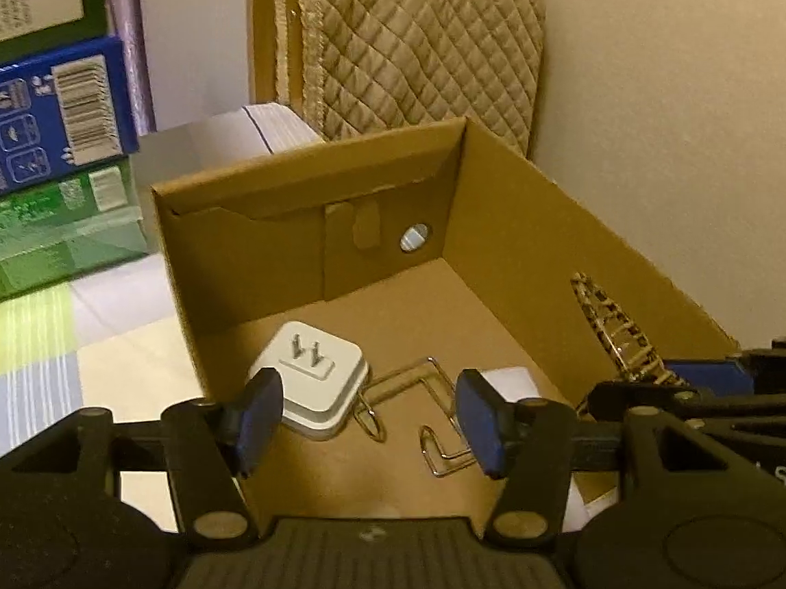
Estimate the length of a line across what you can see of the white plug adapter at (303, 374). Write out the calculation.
Actual size ≈ 6.3 cm
Opposite edges: (262, 352), (354, 403)
Apparent size = sqrt((354 - 262)^2 + (403 - 352)^2) = 105 px
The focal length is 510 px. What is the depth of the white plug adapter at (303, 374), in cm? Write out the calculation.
Depth = focal length * actual size / apparent size = 510 * 6.3 / 105 = 30.6 cm
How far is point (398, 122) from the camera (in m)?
0.647
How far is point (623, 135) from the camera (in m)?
0.727
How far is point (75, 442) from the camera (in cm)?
8.0
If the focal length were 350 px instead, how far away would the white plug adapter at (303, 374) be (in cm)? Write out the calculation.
Depth = focal length * actual size / apparent size = 350 * 6.3 / 105 = 21.0 cm
